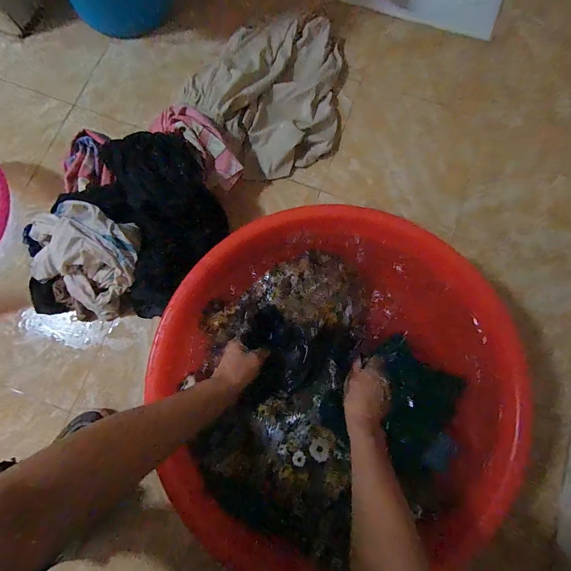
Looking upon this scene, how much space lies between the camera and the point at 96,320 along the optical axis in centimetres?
62.2

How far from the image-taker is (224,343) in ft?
1.580

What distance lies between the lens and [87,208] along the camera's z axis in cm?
53.9

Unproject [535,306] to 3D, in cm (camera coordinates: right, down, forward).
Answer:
(52.2, 4.3, 65.2)

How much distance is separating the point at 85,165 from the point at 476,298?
28.38 inches

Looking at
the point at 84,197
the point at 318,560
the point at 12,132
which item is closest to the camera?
the point at 318,560

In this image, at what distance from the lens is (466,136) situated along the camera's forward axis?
721mm

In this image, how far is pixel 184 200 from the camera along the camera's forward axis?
571mm

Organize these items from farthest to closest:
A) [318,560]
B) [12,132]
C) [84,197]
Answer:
1. [12,132]
2. [84,197]
3. [318,560]

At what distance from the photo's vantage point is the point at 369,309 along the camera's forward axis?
507 mm

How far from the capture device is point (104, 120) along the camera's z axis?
2.389 feet

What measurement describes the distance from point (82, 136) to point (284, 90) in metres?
0.426

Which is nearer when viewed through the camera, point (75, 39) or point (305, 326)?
point (305, 326)

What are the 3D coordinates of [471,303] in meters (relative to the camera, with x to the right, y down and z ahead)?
(0.289, 0.028, 0.482)

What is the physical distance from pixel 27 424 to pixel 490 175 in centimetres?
107.2

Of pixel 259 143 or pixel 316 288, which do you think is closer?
pixel 316 288

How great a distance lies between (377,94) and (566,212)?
48.8 centimetres

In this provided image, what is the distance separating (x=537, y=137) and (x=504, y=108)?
102 mm

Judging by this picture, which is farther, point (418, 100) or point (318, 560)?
point (418, 100)

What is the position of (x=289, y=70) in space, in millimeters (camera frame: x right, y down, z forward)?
(9, -495, 718)

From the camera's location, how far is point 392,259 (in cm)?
51.3

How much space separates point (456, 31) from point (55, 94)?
983 millimetres

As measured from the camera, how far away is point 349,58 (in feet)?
2.422
